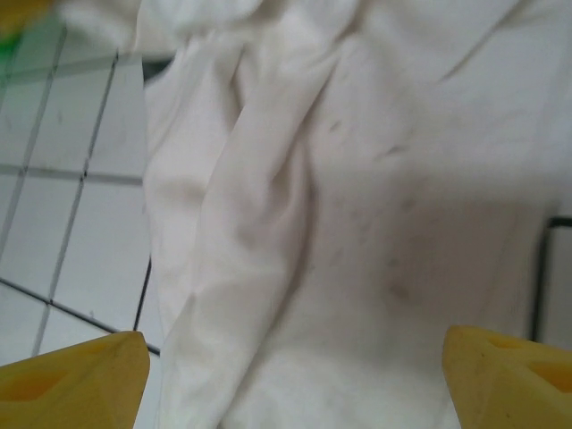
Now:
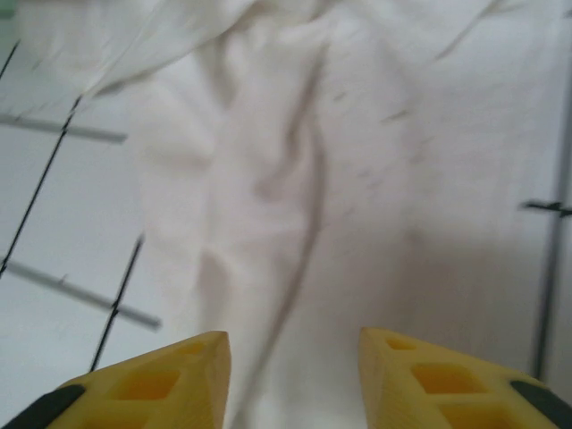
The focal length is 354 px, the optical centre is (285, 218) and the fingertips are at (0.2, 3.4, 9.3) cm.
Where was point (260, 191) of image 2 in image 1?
[243, 238]
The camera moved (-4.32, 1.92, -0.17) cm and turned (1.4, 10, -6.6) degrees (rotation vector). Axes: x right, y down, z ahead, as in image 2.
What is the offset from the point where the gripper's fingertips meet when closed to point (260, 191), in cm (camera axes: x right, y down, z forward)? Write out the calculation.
Same point in image 1: (243, 238)
Lens distortion: small
Without the rotation = (243, 238) rotated by (-1.4, -10, 6.6) degrees = (176, 239)
Parallax in x = 176 − 260 = -84 px
Pixels from centre = 176 − 285 = -109 px
Depth = (focal length × move right − pixels from centre × move ahead) / parallax = (354 × (-4.32) − (-109) × (-0.17)) / (-84) = (-1529.28 − 18.53) / (-84) = -1547.81 / (-84) = 18.4 cm
Right of the camera = (x − centre x) × depth / focal length = (260 − 285) × 18.4 / 354 = -1.3 cm
Down from the camera = (y − centre y) × depth / focal length = (191 − 218) × 18.4 / 354 = -1.4 cm
From the fingertips = (right, down, depth) − fingertips = (-1.3, -1.4, 18.4) − (0.2, 3.4, 9.3) = (-1.5, -4.8, 9.1) cm
Between the fingers? no
